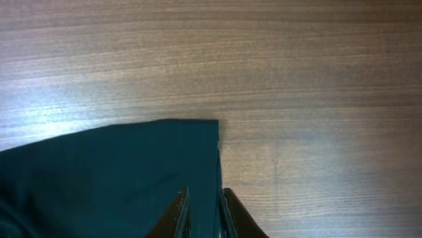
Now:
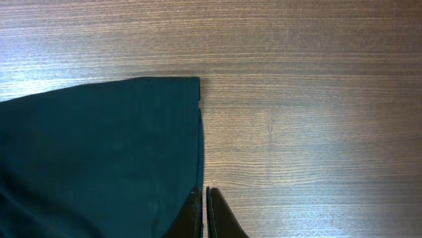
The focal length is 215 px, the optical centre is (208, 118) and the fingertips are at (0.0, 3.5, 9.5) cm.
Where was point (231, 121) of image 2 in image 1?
[237, 156]
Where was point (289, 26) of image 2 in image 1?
[287, 66]
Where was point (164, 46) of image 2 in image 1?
[172, 88]
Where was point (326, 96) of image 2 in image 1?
[327, 129]
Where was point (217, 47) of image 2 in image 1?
[221, 87]
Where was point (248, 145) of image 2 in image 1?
[255, 179]
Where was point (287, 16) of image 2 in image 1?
[285, 57]
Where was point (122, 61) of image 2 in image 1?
[134, 102]
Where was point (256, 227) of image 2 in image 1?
out of view
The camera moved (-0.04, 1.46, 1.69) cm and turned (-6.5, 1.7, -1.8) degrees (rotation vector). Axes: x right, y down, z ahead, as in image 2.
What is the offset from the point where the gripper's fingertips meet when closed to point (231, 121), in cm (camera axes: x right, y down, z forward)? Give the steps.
Same point in image 1: (237, 156)
Lens distortion: small
Corrected for the turn = (237, 156) rotated by (6.5, -1.7, 1.8) degrees = (229, 132)
Parallax in y = 132 − 121 = 11 px
Pixels from centre = 132 − 118 = 14 px
Depth = (focal length × move down − pixels from centre × move ahead) / parallax = (215 × 1.46 − 14 × 1.69) / 11 = (313.9 − 23.66) / 11 = 290.24 / 11 = 26.4 cm
Right of the camera = (x − centre x) × depth / focal length = (231 − 208) × 26.4 / 215 = 2.8 cm
Down from the camera = (y − centre y) × depth / focal length = (121 − 118) × 26.4 / 215 = 0.4 cm
From the fingertips = (right, down, depth) − fingertips = (2.8, 0.4, 26.4) − (0.0, 3.5, 9.5) = (2.8, -3.1, 16.9) cm
Would the fingertips close on that exact spot? no
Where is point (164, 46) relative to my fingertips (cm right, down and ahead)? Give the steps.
Same point in image 1: (172, 88)
Lens distortion: small
Corrected for the turn = (172, 88) rotated by (6.5, -1.7, 1.8) degrees = (166, 61)
Parallax in y = 61 − 46 = 15 px
Pixels from centre = 61 − 118 = -57 px
Depth = (focal length × move down − pixels from centre × move ahead) / parallax = (215 × 1.46 − (-57) × 1.69) / 15 = (313.9 − (-96.33)) / 15 = 410.23 / 15 = 27.3 cm
Right of the camera = (x − centre x) × depth / focal length = (164 − 208) × 27.3 / 215 = -5.6 cm
Down from the camera = (y − centre y) × depth / focal length = (46 − 118) × 27.3 / 215 = -9.1 cm
From the fingertips = (right, down, depth) − fingertips = (-5.6, -9.1, 27.3) − (0.0, 3.5, 9.5) = (-5.6, -12.6, 17.8) cm
Would the fingertips close on that exact spot? no
